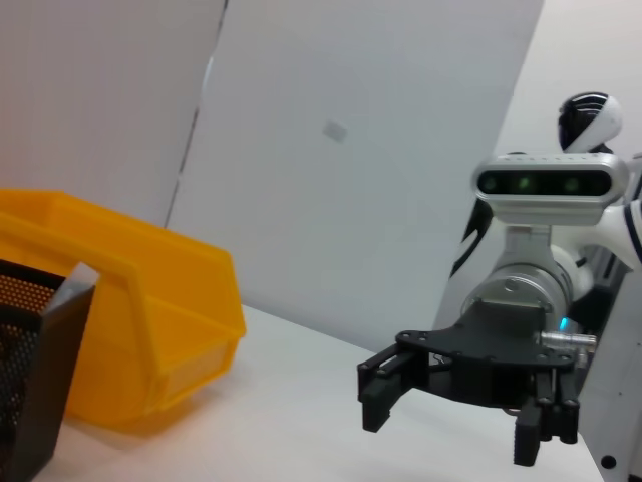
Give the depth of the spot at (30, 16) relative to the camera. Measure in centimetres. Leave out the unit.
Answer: 52.2
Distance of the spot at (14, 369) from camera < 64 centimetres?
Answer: Yes.
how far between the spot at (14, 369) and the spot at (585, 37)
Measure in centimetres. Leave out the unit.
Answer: 240.9
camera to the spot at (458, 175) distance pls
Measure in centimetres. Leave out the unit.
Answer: 79.5
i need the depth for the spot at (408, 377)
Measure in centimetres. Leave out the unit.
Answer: 37.0
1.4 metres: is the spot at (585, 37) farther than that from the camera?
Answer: Yes.
